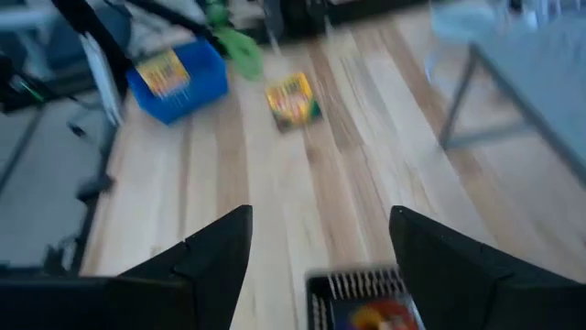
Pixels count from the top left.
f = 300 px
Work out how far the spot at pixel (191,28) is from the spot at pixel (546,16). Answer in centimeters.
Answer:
56.6 centimeters
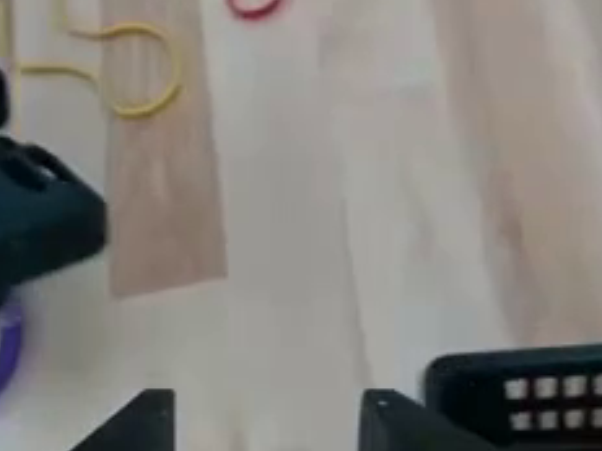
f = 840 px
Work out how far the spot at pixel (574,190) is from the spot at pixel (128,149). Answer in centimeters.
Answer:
16.5 centimeters
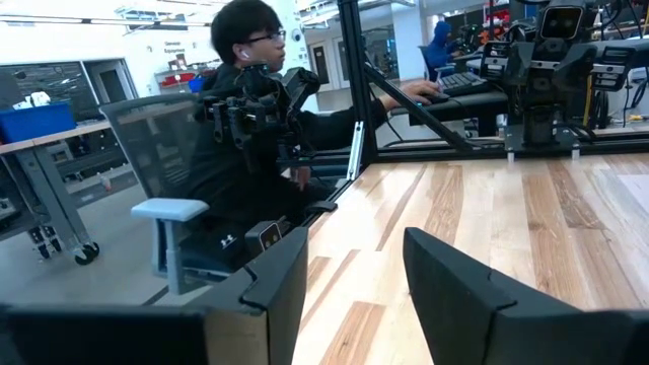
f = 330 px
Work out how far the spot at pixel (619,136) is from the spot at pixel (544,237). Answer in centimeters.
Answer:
40.8 centimeters
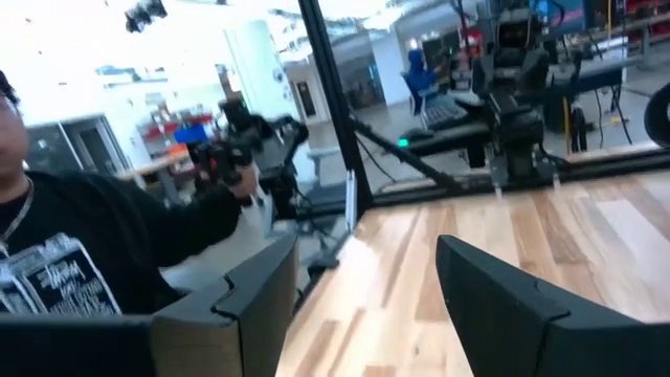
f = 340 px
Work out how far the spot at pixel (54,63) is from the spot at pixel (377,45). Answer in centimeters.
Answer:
380.6 centimeters
